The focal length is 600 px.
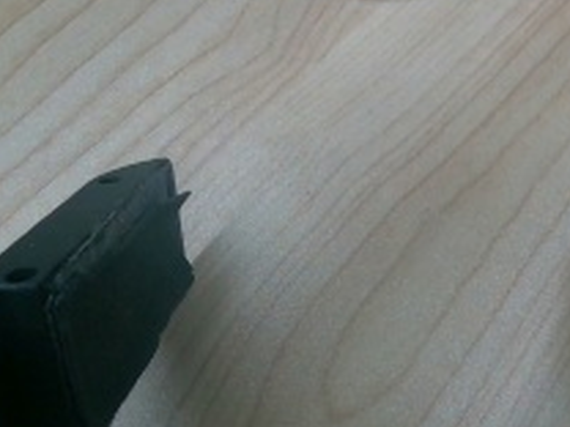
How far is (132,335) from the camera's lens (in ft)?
0.26

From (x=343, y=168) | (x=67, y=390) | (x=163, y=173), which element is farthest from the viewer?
(x=343, y=168)

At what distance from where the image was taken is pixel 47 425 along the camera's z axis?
0.07 m

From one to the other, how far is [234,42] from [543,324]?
83 millimetres

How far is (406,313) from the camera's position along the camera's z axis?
0.326ft

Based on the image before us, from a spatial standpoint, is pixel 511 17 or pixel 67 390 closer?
pixel 67 390

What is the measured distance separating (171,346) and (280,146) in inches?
1.63

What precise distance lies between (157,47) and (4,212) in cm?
4.4

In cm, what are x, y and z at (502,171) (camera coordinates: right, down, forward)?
(4.1, -0.8, 10.7)

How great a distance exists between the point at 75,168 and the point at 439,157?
0.226 feet

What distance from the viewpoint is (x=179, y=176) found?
0.12 meters

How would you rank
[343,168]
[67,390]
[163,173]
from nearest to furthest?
[67,390] < [163,173] < [343,168]

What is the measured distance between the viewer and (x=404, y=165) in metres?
0.11

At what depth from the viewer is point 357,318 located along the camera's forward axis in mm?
100

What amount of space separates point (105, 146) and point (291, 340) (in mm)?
53

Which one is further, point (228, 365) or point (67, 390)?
point (228, 365)

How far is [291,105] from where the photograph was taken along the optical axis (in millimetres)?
119

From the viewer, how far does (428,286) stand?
0.330ft

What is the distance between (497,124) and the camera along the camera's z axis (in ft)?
0.36

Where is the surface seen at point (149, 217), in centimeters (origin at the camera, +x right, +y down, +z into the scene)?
(-1.8, 0.1, 8.3)

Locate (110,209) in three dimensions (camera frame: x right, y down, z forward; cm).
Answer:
(-2.1, -0.1, 7.7)

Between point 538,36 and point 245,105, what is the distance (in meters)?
0.06
